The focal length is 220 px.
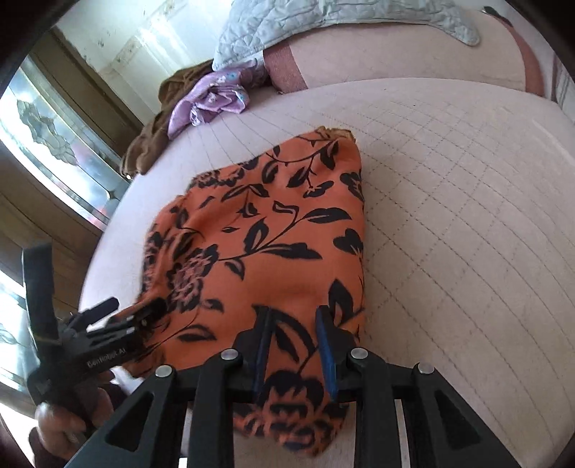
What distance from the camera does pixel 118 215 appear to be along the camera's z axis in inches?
20.09

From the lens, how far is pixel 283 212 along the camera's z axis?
7.12 inches

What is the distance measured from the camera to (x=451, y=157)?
188 millimetres

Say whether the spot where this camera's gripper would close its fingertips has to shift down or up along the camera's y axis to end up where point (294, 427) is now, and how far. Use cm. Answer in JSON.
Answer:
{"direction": "down", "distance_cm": 5.6}

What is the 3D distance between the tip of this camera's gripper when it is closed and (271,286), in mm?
22

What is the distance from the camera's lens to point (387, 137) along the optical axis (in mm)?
239

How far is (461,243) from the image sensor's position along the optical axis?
5.83 inches

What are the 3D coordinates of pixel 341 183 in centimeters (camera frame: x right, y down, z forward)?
(4.4, -5.9, 18.0)

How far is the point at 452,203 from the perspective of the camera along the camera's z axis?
0.167m

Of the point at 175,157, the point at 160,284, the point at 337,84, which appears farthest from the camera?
the point at 175,157

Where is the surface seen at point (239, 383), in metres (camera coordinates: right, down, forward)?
(-0.018, 0.045, 0.065)

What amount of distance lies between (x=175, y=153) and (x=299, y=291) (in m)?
0.573

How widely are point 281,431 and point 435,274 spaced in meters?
0.155

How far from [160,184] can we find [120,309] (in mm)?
307

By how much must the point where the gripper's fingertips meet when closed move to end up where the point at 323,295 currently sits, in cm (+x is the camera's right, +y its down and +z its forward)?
(1.8, -1.1, -0.1)

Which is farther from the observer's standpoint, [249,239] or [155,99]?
[155,99]

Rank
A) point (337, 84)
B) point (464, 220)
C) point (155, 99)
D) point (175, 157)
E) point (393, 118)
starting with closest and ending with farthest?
point (464, 220) → point (393, 118) → point (337, 84) → point (175, 157) → point (155, 99)

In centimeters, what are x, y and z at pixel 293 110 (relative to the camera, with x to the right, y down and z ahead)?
(0.4, -27.8, 36.9)

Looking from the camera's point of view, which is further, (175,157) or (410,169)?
(175,157)

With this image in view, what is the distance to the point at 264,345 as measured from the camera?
0.085 metres

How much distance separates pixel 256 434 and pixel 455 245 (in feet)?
0.660

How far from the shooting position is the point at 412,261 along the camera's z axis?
16.1 cm

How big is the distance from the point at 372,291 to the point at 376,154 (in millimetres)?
169

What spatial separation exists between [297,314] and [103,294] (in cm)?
40.8

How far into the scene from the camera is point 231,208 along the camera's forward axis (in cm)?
20.6

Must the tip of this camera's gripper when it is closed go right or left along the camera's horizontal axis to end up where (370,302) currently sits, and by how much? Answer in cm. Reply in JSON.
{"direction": "right", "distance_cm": 6.0}
